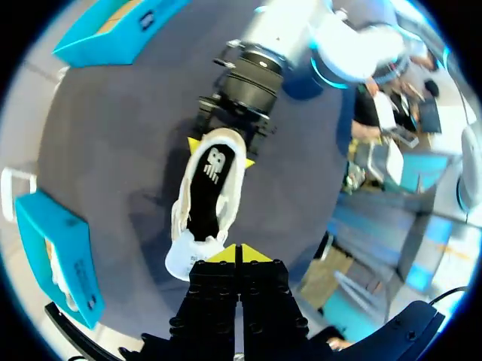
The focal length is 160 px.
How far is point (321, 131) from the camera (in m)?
0.364
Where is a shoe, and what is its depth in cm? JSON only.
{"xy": [205, 210], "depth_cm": 28.4}
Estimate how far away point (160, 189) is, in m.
0.298
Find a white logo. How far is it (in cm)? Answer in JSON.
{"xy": [216, 159], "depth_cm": 27.0}
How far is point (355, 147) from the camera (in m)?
1.363
